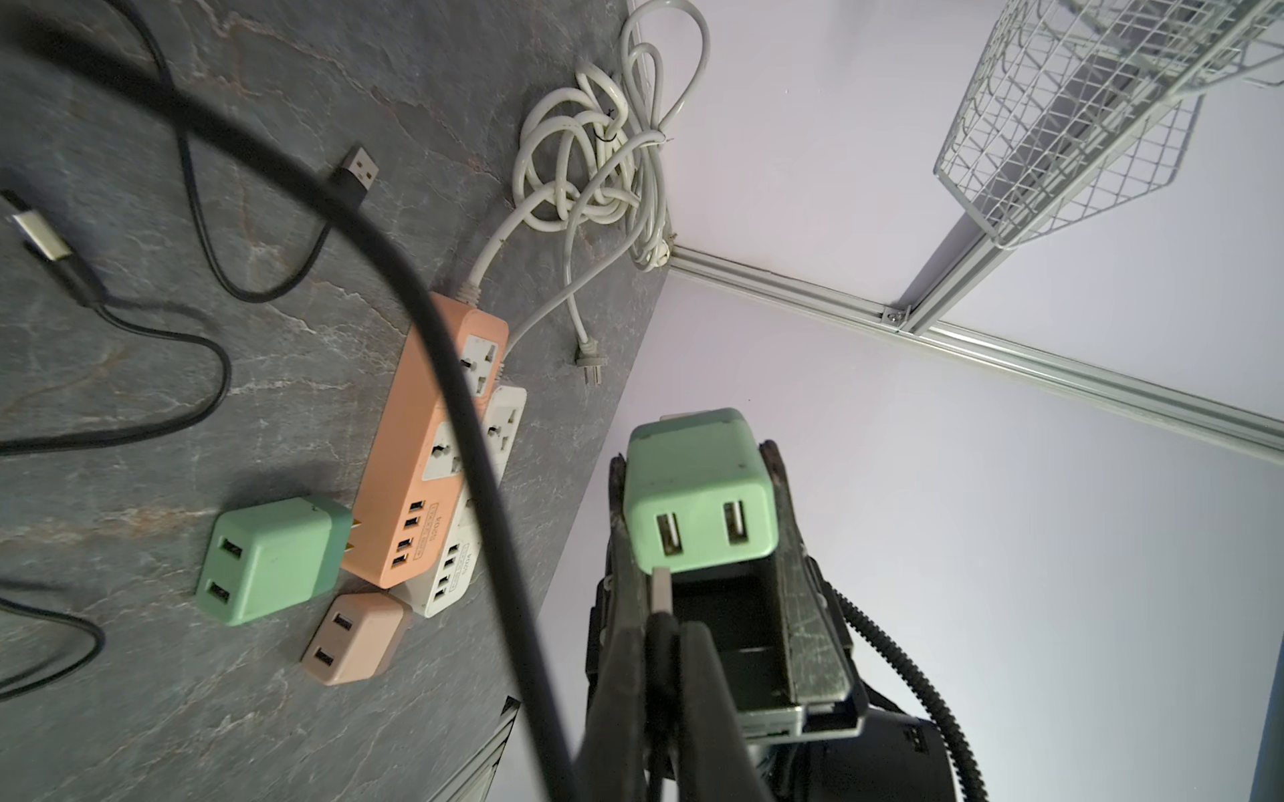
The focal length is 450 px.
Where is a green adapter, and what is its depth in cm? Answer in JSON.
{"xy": [697, 482], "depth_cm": 10.6}
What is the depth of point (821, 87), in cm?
42.9
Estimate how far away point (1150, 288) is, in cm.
49.3
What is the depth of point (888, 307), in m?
0.72
